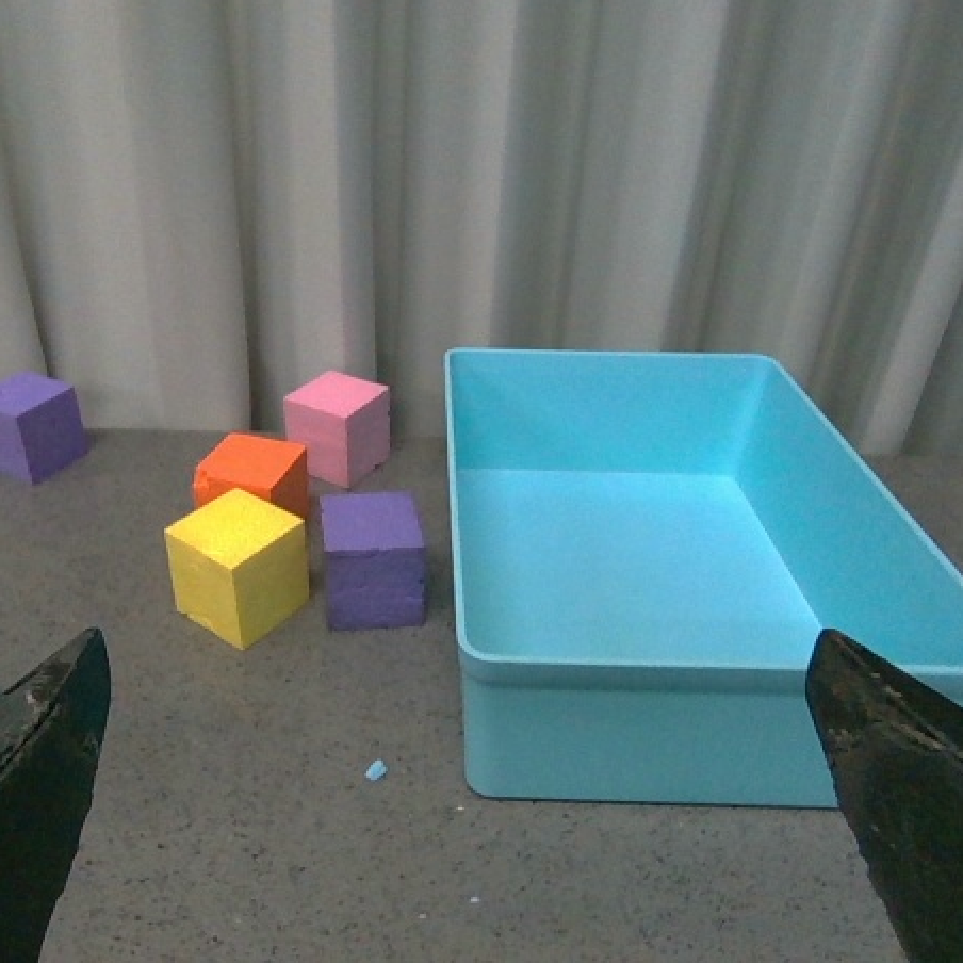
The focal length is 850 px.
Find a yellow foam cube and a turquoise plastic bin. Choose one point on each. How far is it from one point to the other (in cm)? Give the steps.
Yellow foam cube: at (235, 552), depth ≈ 47.5 cm
Turquoise plastic bin: at (665, 520), depth ≈ 60.8 cm
Gap across the image ≈ 28.7 cm
Depth gap = 60.8 − 47.5 = 13.3 cm
Straight-line distance = √(gap across the image² + depth gap²) = √(28.7² + 13.3²) = 31.6 cm
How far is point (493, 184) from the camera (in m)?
0.637
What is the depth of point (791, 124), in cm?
63.8
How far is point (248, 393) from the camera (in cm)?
74.4
